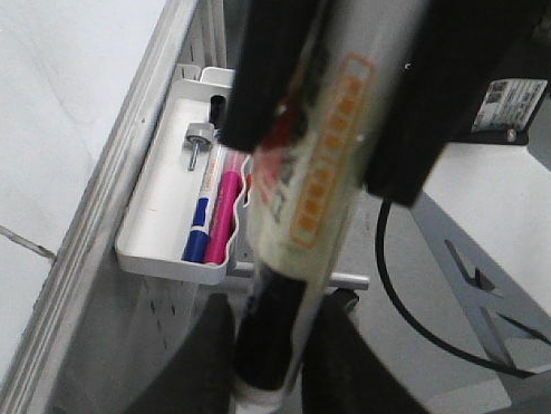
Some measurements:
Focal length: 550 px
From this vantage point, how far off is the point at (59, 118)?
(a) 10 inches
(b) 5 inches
(a)
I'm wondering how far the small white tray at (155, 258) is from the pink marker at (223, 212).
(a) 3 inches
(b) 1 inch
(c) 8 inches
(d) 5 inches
(a)
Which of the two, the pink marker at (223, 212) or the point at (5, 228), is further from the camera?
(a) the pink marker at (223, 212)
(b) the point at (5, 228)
(a)
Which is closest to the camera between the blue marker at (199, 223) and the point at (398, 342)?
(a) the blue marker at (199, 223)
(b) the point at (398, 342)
(a)
